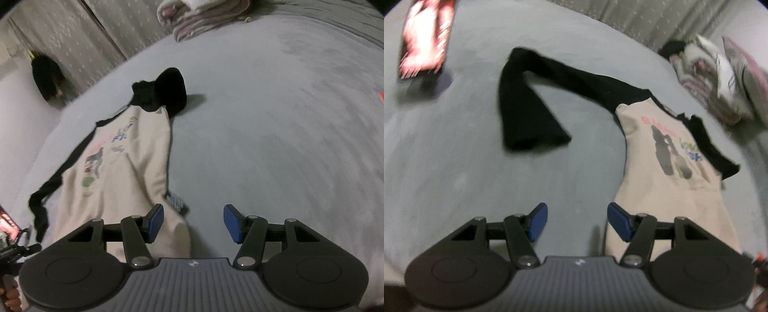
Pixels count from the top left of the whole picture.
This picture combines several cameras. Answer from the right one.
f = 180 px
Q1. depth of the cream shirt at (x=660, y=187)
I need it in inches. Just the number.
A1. 10.0

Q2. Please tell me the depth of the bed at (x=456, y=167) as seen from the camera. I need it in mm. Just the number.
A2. 153

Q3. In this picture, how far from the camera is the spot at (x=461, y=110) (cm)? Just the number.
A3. 19.0

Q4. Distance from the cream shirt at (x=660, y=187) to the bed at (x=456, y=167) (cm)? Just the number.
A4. 27.3

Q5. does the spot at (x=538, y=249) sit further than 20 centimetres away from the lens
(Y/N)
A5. N

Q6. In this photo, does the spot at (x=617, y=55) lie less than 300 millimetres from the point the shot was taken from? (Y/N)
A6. N

